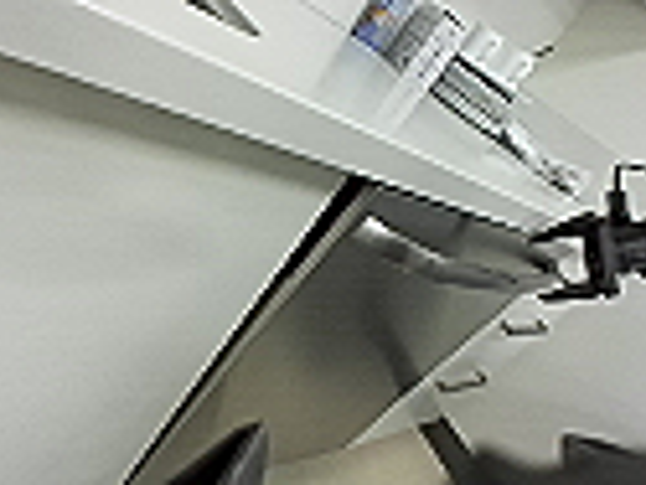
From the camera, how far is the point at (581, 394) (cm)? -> 128.0
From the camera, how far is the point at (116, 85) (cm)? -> 26.1
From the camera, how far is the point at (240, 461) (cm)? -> 12.1
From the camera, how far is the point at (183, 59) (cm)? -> 26.7
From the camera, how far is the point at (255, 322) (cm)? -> 55.1
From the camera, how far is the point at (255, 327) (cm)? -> 55.5
